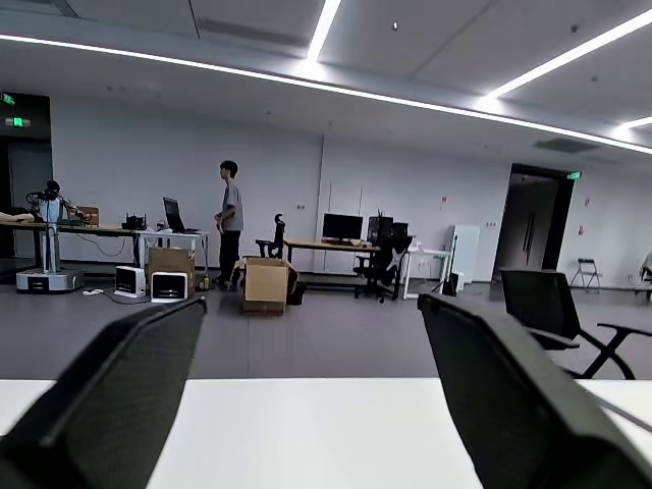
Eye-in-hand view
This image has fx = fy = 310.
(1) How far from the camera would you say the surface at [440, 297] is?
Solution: 9.0cm
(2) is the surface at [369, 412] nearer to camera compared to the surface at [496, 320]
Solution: no
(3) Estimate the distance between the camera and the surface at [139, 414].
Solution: 6.6cm
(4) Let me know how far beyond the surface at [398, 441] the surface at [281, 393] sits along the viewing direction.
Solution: 6.4cm
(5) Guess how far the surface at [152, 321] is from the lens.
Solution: 7.1cm
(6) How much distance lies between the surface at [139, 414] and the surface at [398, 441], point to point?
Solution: 39.0cm
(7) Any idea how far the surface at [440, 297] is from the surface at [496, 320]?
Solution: 2.2cm
